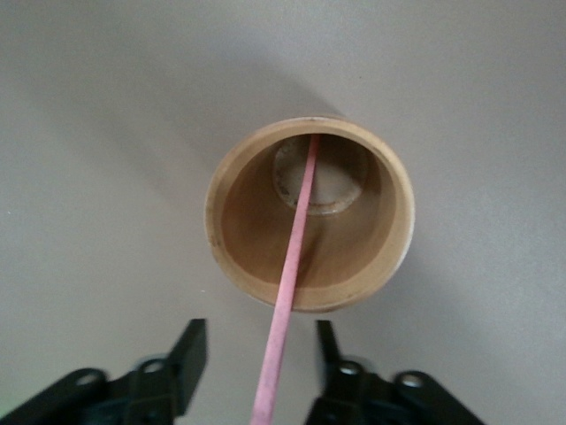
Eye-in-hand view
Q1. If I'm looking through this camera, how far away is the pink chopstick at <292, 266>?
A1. 15.0 cm

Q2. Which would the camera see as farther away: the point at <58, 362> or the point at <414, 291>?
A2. The point at <58, 362>

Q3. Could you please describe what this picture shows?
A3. A pink stick leans in a round, light brown cup on a plain grey surface, with two black gripper fingers at the bottom edge.

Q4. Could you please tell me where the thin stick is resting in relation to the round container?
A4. Partly inside the container

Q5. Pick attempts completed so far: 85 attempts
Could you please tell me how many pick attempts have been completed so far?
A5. 85 attempts

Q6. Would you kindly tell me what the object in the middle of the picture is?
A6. It is a round, light brown container that looks like a wooden cup.

